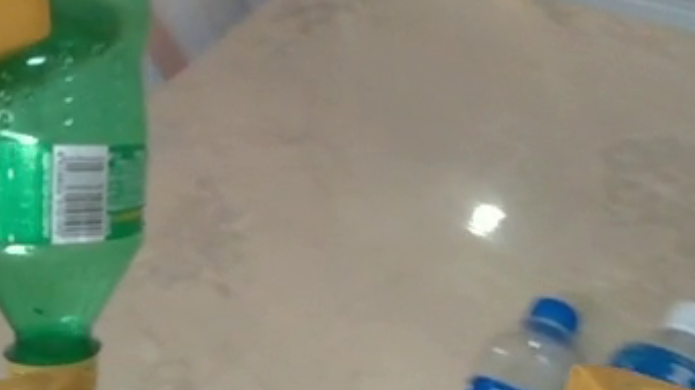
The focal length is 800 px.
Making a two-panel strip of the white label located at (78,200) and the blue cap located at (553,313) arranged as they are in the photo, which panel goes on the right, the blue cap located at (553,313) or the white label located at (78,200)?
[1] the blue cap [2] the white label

1

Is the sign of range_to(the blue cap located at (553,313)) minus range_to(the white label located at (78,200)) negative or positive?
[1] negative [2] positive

2

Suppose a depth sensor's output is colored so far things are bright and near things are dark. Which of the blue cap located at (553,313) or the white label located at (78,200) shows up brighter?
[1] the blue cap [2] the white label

1

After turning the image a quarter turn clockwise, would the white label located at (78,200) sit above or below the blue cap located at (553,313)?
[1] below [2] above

2

